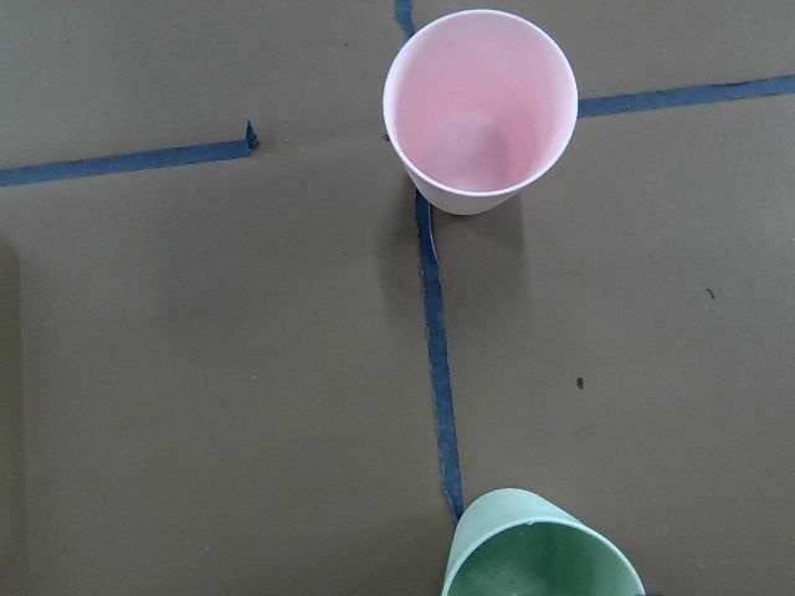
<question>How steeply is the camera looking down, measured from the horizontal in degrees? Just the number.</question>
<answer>85</answer>
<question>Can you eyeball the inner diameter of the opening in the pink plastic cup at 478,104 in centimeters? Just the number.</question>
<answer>7.1</answer>
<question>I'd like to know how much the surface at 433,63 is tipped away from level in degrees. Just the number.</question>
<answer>83</answer>
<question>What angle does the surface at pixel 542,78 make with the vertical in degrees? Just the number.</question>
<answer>8</answer>
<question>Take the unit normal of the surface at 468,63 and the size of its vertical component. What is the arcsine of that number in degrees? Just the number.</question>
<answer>7</answer>
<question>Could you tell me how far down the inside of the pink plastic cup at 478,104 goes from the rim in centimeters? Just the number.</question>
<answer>8.0</answer>
